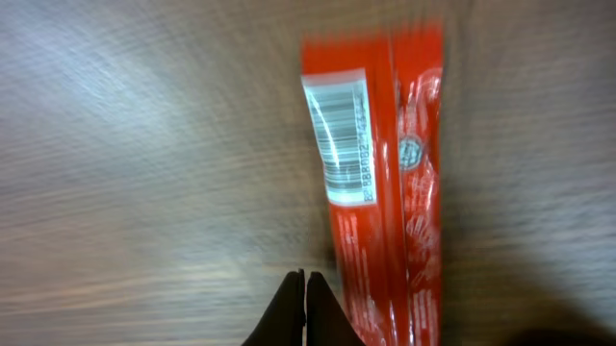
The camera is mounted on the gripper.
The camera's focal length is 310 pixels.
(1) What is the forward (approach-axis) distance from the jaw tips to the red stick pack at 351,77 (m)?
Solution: 0.009 m.
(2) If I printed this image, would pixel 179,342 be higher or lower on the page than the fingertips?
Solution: Lower.
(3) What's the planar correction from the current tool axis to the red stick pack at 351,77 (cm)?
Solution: Right 1.2 cm and up 6.0 cm.
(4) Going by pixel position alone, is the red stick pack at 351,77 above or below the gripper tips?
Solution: Above.
